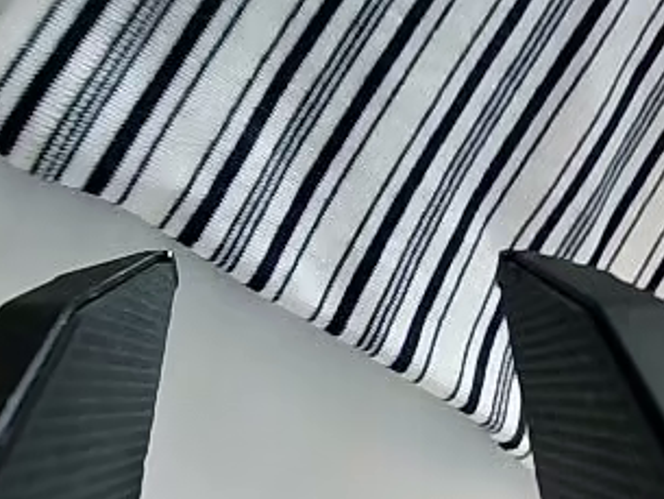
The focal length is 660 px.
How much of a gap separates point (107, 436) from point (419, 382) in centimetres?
8.6

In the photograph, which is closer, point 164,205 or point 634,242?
point 164,205

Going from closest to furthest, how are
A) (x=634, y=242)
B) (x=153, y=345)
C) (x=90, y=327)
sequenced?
(x=90, y=327), (x=153, y=345), (x=634, y=242)

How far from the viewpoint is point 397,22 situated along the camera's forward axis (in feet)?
0.461

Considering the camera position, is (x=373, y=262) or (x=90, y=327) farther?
(x=373, y=262)

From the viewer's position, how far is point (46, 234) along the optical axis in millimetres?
126

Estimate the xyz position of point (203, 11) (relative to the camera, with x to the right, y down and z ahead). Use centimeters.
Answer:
(-2.5, -4.6, 12.7)

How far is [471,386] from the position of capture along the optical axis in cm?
15.6

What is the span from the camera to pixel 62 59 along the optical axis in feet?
0.400

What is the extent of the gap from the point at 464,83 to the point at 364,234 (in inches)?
1.62

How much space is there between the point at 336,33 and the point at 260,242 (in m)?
0.046

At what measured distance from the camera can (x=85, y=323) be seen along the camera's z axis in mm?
74

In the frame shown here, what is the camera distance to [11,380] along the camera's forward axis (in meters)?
0.064

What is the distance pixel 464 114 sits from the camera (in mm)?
148

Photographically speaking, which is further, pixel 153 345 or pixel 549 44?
pixel 549 44

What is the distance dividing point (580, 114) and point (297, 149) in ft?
0.233

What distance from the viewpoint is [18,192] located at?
124mm

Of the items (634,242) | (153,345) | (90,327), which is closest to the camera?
(90,327)

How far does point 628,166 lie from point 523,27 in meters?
0.045

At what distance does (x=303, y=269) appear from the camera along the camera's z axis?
0.140 metres

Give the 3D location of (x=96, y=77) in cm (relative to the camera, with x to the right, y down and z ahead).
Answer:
(-4.4, -3.2, 12.3)

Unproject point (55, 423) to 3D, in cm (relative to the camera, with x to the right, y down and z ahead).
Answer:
(-2.7, 1.7, 6.7)

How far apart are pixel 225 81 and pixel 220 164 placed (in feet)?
0.054
